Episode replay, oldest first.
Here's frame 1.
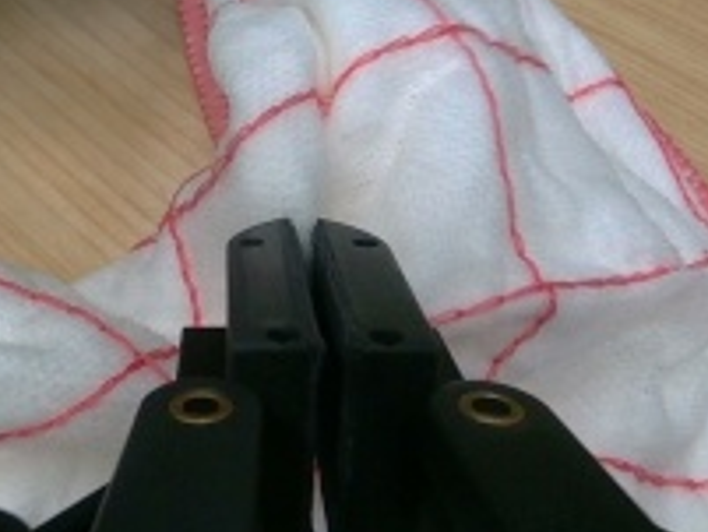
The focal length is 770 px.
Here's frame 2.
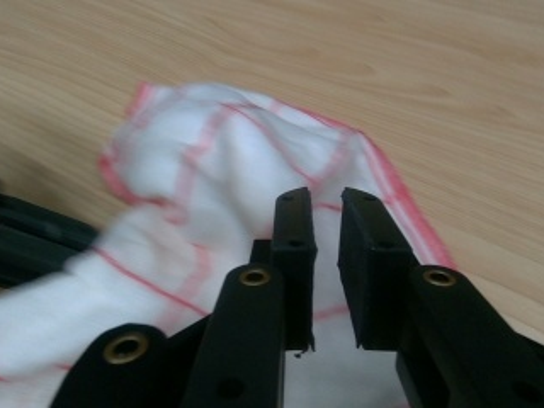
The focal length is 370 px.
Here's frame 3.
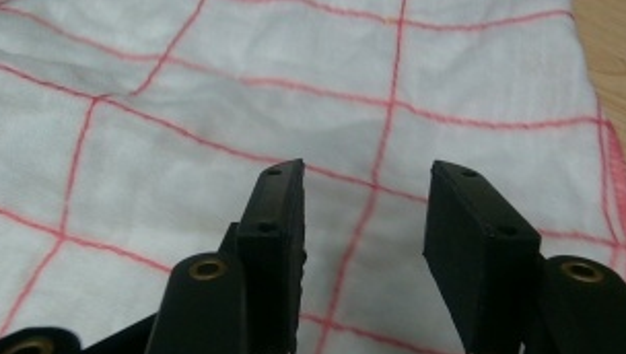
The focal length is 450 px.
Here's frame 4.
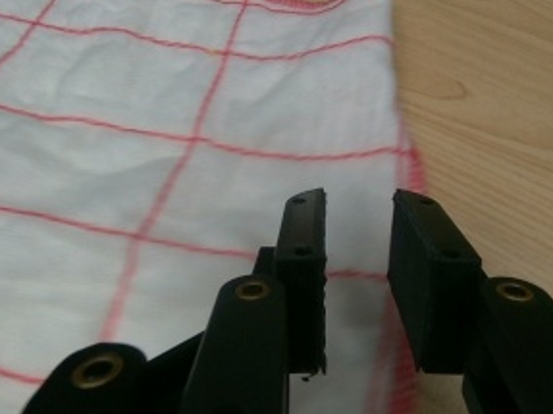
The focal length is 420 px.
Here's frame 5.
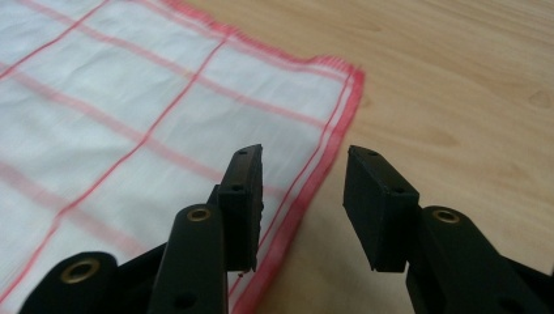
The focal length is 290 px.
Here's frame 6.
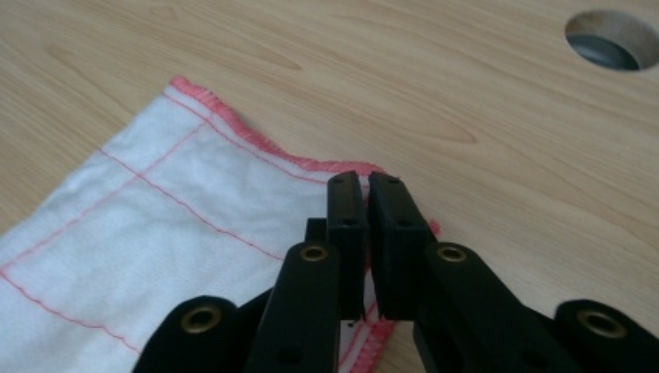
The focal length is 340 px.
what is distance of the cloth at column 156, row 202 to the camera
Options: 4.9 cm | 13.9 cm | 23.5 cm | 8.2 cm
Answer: 13.9 cm
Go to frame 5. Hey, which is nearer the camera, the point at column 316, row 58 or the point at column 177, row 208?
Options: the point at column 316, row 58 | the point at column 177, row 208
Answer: the point at column 177, row 208
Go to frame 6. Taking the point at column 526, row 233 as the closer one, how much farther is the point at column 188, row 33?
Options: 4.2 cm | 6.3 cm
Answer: 6.3 cm
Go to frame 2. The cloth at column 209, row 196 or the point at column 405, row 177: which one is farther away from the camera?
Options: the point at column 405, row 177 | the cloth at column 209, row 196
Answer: the point at column 405, row 177
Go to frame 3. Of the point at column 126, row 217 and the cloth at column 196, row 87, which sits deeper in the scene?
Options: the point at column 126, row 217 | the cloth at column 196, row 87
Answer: the cloth at column 196, row 87
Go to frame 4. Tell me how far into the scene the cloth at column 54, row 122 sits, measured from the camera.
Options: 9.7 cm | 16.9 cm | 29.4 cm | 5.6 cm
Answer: 16.9 cm
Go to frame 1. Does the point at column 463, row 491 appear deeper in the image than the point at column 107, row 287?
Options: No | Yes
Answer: No
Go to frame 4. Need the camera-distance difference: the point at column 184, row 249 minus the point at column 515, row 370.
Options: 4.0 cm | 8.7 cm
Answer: 8.7 cm
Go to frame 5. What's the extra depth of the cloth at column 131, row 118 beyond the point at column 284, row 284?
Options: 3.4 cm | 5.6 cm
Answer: 3.4 cm
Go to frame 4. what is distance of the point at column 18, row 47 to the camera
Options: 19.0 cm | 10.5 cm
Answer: 19.0 cm
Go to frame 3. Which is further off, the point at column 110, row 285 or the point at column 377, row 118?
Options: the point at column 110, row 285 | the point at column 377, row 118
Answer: the point at column 377, row 118
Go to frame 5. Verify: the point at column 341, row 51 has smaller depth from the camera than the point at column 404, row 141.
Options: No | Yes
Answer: No
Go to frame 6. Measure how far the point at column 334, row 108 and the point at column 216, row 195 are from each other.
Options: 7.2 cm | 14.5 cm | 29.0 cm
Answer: 7.2 cm
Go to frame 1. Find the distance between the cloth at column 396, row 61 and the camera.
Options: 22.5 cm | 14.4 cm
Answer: 14.4 cm
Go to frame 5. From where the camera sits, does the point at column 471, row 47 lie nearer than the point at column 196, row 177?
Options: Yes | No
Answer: No
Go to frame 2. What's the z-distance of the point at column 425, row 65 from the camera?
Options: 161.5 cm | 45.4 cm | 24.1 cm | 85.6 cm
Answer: 24.1 cm
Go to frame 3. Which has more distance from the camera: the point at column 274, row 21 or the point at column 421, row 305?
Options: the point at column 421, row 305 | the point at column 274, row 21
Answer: the point at column 274, row 21
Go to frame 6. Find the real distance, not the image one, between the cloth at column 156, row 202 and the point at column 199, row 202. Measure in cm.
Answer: 1.8 cm
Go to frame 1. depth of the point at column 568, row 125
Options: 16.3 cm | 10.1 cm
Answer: 16.3 cm
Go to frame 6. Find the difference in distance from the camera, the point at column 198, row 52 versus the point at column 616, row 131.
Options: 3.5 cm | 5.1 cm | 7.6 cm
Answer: 3.5 cm
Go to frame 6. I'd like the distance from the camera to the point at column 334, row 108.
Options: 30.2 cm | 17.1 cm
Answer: 17.1 cm
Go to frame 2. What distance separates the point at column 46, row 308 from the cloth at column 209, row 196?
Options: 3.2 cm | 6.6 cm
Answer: 6.6 cm
